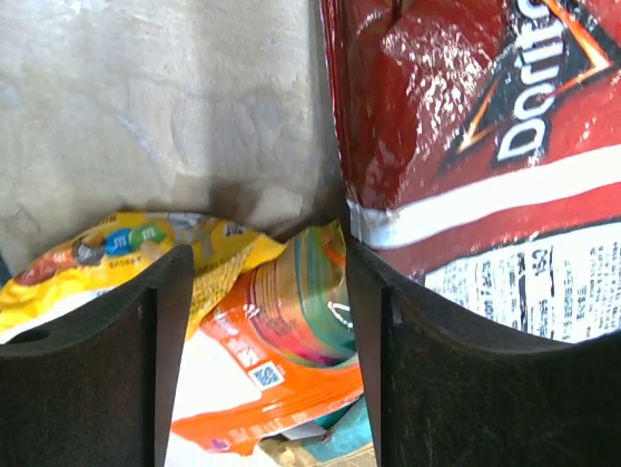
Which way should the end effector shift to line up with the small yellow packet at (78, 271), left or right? left
